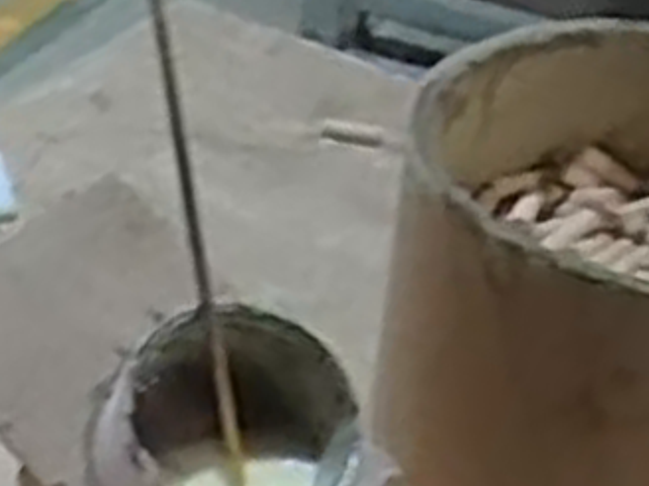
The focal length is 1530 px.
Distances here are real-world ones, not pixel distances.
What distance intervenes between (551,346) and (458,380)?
4.4cm

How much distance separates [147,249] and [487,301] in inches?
5.23

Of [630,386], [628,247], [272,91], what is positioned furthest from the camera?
[272,91]

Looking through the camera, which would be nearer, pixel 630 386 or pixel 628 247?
pixel 630 386

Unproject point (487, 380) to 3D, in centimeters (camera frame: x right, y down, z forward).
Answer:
(6.4, 5.5, 62.1)

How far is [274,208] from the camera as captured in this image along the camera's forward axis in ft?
3.115

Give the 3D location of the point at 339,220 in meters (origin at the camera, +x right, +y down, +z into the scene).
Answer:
(0.008, -0.014, 0.946)

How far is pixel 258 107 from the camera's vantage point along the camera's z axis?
104.2 centimetres

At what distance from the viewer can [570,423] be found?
62.2 cm

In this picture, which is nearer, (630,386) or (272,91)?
(630,386)

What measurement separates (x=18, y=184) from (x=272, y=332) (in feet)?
1.469

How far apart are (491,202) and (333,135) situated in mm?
251

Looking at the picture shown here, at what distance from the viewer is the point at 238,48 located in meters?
1.092

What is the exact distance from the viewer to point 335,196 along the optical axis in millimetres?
967

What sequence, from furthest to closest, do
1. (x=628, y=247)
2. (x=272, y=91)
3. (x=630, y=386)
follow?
(x=272, y=91) → (x=628, y=247) → (x=630, y=386)

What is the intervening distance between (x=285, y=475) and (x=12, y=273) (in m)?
0.124

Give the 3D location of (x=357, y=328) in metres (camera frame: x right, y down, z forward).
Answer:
(0.018, 0.050, 0.894)

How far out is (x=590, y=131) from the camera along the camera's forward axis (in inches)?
31.00

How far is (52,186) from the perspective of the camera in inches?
38.03

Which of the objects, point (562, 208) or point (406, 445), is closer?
point (406, 445)

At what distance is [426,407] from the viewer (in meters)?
0.646

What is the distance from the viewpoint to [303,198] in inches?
37.87

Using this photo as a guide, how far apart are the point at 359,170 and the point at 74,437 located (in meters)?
0.488
